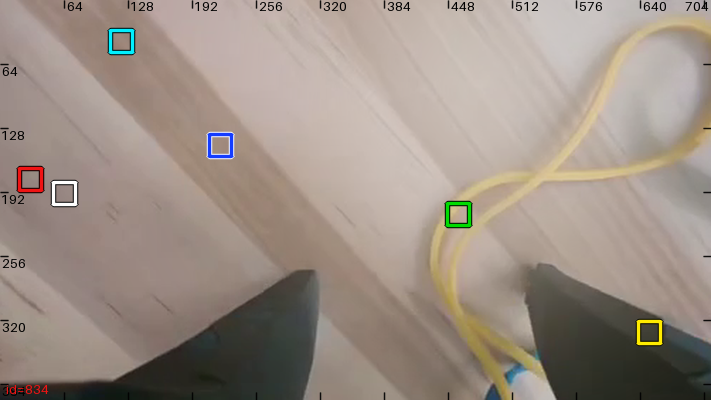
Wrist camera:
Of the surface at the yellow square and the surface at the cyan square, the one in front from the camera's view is the surface at the yellow square.
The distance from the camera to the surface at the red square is 11 cm.
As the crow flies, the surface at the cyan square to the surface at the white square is 4 cm.
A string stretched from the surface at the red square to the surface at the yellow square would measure 13 cm.
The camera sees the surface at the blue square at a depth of 11 cm.
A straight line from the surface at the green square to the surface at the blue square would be 6 cm long.
